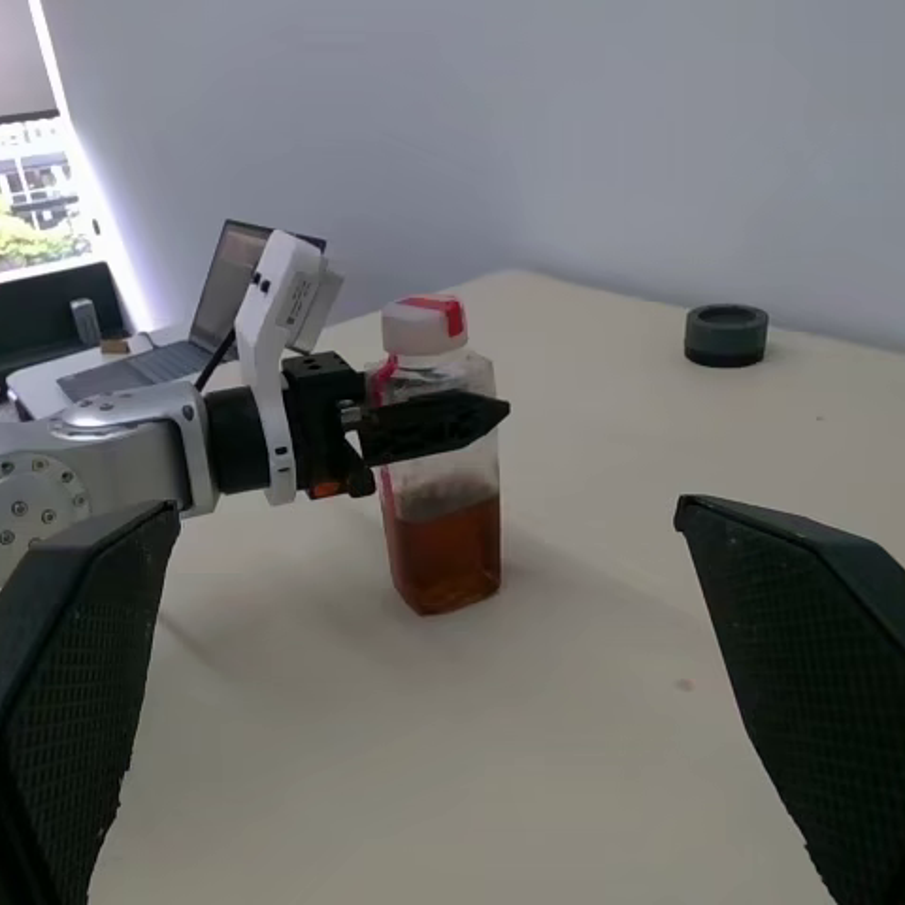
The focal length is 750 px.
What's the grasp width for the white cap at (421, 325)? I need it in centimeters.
3.6 cm

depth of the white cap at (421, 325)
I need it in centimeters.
31.8 cm

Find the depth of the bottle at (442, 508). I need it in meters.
0.352 m

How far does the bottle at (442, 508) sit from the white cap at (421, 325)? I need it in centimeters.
8.8 cm

